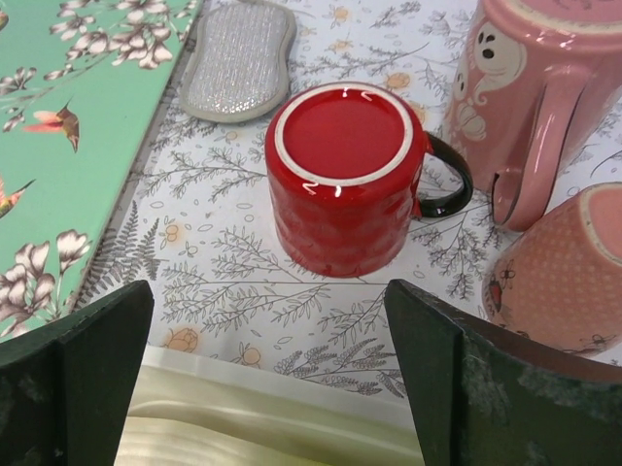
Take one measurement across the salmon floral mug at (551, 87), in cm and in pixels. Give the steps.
True size ≈ 8.4 cm
Edges: (469, 30), (599, 121)
Size in the image = √((599 − 469)² + (121 − 30)²) = 159 px
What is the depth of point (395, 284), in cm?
14.4
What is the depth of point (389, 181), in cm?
19.8
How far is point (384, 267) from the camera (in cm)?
26.5
